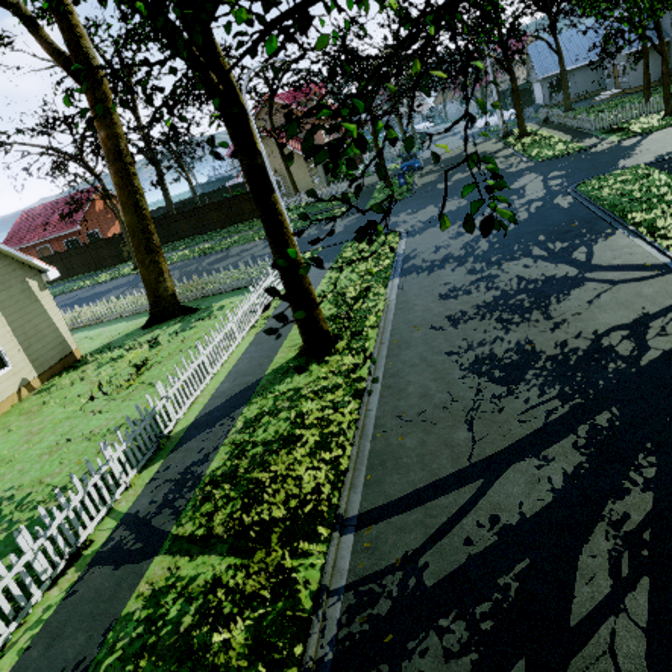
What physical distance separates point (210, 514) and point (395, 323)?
6.87 m

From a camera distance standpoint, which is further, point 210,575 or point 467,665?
point 210,575

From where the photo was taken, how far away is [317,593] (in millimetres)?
6476

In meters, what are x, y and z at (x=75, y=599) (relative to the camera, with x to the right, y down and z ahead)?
(-3.81, 3.78, 7.44)

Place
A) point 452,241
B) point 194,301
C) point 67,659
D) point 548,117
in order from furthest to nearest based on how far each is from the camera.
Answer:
1. point 548,117
2. point 194,301
3. point 452,241
4. point 67,659

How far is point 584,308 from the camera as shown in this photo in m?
10.7

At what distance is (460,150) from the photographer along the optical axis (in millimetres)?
41058

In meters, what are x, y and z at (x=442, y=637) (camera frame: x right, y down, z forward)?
(1.11, 3.13, 5.53)

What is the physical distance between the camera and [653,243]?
41.0 ft

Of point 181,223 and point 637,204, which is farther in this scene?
point 181,223

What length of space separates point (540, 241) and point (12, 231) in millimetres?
54497

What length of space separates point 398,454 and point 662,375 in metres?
4.43

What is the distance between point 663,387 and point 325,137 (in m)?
42.5

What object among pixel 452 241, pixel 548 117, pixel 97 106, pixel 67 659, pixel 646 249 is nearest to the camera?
pixel 97 106

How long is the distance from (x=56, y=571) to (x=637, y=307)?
38.0 ft

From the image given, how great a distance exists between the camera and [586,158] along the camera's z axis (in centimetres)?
2364

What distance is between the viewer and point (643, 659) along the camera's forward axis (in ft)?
15.8

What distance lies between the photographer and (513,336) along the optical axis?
34.6 feet

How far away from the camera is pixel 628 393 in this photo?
7924 millimetres

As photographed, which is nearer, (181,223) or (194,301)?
(194,301)

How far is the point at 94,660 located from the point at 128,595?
858 mm

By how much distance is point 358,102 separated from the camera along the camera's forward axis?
3.47 metres

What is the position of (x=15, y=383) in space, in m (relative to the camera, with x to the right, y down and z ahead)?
(-10.38, 1.44, 15.71)
